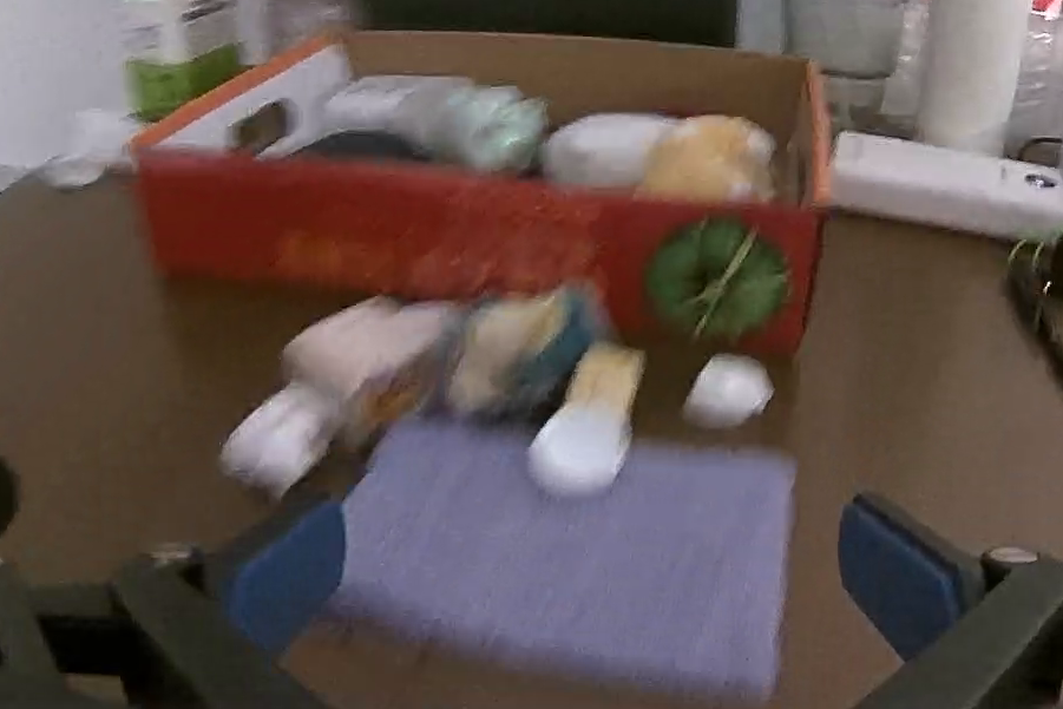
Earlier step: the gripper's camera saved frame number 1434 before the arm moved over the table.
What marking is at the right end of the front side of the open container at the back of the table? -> a round green design
width of the small white disc at (x=729, y=392) in centimetres? -> 2.9 cm
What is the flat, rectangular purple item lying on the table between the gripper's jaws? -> a piece of cloth
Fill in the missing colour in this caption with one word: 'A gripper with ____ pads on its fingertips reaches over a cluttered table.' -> blue
I want the one farther from the camera, the red cardboard box at (x=476, y=250) or the item at (x=582, y=451). -> the red cardboard box
From the camera, how far is the small white disc at (x=729, y=392) in centimetres? -> 33.1 cm
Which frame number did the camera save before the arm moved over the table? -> frame 1434
